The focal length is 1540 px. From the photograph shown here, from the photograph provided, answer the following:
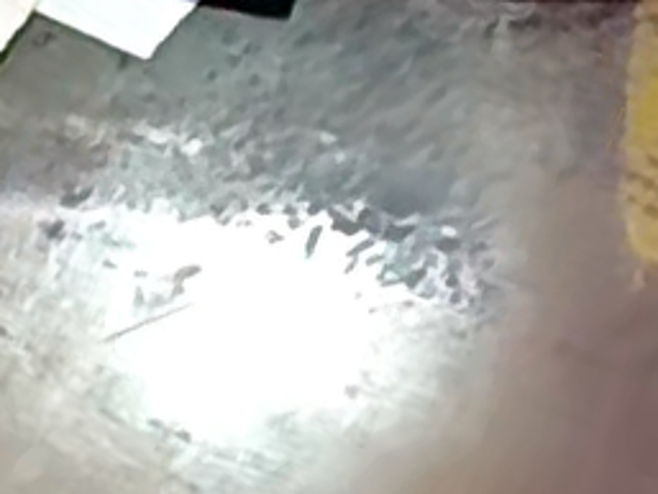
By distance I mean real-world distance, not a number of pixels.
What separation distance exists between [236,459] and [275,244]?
3.45 inches

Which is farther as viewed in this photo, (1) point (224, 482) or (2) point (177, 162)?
(2) point (177, 162)

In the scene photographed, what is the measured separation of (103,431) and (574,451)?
0.16m

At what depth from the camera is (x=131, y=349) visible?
541mm

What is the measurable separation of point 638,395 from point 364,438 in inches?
3.94

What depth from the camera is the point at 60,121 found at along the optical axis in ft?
1.93

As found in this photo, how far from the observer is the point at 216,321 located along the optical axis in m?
0.55

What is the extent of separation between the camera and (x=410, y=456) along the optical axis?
0.52 metres

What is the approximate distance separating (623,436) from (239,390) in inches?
5.30

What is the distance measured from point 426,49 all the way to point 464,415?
0.16m

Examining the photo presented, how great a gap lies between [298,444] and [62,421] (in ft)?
0.27

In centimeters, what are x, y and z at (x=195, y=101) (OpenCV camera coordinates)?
(-5.2, -5.6, 59.6)

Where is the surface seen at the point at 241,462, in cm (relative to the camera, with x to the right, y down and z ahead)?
(-2.9, 7.2, 51.6)

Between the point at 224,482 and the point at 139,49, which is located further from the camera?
the point at 139,49

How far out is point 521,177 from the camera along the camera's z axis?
1.928 ft

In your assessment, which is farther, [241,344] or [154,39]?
[154,39]

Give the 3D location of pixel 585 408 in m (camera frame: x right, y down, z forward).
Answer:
(0.089, 0.056, 0.544)

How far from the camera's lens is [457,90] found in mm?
606

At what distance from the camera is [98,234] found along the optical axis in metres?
0.56

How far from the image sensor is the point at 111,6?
0.62m

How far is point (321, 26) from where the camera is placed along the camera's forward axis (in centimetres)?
61.9
